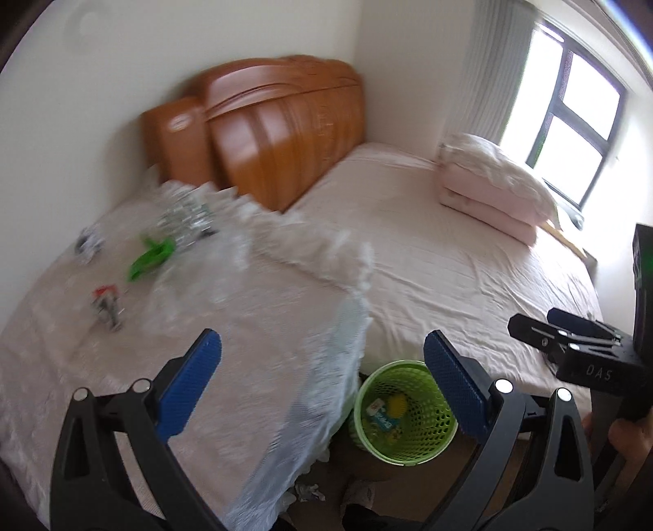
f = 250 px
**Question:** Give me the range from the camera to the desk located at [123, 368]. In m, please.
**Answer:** Approximately 0.226 metres.

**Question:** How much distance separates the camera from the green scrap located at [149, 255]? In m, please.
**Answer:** Approximately 0.309 metres.

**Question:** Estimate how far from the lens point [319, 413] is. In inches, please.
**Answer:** Approximately 10.1 inches.

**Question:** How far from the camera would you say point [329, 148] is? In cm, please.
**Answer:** Approximately 112.3 centimetres.

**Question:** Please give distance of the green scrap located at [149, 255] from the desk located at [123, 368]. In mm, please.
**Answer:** Approximately 167 millimetres.

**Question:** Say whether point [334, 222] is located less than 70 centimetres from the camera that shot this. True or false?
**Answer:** False.

